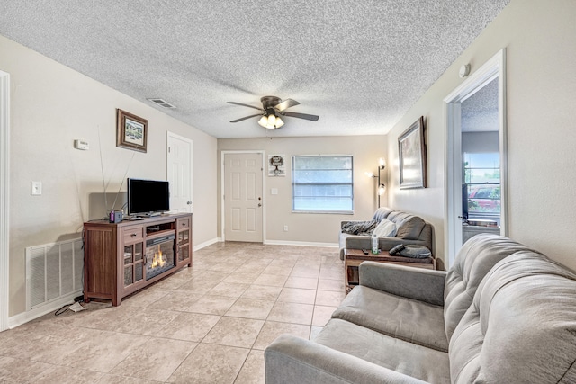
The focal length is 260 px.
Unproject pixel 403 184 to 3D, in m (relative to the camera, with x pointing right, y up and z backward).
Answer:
(1.79, 0.11, -3.98)

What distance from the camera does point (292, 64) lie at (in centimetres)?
249

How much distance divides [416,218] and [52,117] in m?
3.98

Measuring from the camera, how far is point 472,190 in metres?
4.82

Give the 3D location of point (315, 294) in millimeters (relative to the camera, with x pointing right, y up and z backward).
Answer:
(311, -1163, -2916)

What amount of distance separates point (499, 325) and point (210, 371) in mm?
1638

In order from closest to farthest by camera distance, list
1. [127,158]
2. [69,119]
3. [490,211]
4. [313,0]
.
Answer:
[313,0] < [69,119] < [127,158] < [490,211]

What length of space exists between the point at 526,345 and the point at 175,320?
2459 mm

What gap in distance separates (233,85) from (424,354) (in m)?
2.96

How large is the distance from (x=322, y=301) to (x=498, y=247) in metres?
1.81

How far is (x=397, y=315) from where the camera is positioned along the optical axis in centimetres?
150

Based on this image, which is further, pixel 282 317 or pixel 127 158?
pixel 127 158

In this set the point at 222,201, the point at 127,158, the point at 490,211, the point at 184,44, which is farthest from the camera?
the point at 222,201

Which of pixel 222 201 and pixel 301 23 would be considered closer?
pixel 301 23

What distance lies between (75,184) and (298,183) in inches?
152

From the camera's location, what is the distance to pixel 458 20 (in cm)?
183

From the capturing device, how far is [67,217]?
8.65ft

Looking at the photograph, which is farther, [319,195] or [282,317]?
[319,195]

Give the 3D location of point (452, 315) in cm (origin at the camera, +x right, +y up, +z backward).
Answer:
(82, -62, -129)

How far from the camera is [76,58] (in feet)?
8.09

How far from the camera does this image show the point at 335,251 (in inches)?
199

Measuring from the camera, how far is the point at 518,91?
1561 mm

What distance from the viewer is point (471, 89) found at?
7.09 feet
